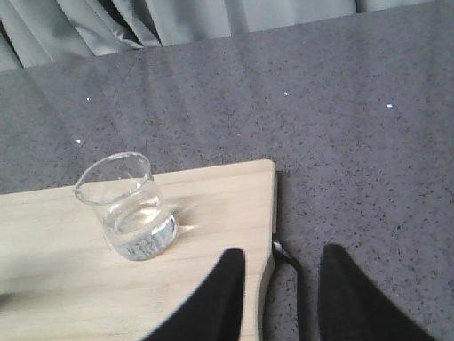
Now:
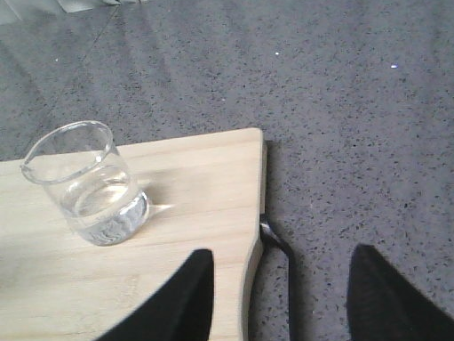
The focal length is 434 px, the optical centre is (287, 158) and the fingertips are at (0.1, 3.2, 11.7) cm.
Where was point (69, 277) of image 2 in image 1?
[109, 287]
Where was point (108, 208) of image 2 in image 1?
[143, 227]
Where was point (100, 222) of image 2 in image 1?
[136, 239]
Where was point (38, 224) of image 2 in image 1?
[79, 243]
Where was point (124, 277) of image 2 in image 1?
[157, 286]
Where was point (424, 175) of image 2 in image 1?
[415, 201]
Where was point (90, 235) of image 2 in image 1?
[127, 250]
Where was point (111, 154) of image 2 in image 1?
[148, 181]
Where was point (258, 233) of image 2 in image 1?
[270, 250]
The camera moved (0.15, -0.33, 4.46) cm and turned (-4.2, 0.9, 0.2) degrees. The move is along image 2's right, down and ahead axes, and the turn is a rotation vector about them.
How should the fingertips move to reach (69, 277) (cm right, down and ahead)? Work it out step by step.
In image 1: (109, 287)
Lens distortion: small
Corrected for the turn = (109, 287) rotated by (4.2, -0.9, -0.2) degrees = (105, 254)
Shift in x = 105 - 69 = 36 px
Pixels from centre = 105 - 287 = -182 px
Depth = (focal length * move right - pixels from centre * move ahead) / shift = (434 * 0.15 - (-182) * 4.46) / 36 = (65.1 - (-811.72)) / 36 = 876.82 / 36 = 24.4 cm
Right of the camera ≈ -12.1 cm
Down from the camera ≈ 6.6 cm
Offset = (right, down, depth) - fingertips = (-12.1, 6.6, 24.4) - (0.1, 3.2, 11.7) = (-12.2, 3.4, 12.7) cm
Between the fingers? no
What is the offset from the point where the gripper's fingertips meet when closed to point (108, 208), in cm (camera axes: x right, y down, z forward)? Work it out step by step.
In image 1: (143, 227)
Lens distortion: small
Corrected for the turn = (143, 227) rotated by (4.2, -0.9, -0.2) degrees = (137, 195)
Shift in x = 137 - 108 = 29 px
Pixels from centre = 137 - 287 = -150 px
Depth = (focal length * move right - pixels from centre * move ahead) / shift = (434 * 0.15 - (-150) * 4.46) / 29 = (65.1 - (-669)) / 29 = 734.1 / 29 = 25.3 cm
Right of the camera = (x - centre x) * depth / focal length = (108 - 287) * 25.3 / 434 = -10.4 cm
Down from the camera = (y - centre y) * depth / focal length = (208 - 158) * 25.3 / 434 = 2.9 cm
Offset = (right, down, depth) - fingertips = (-10.4, 2.9, 25.3) - (0.1, 3.2, 11.7) = (-10.5, -0.3, 13.6) cm
Between the fingers? no
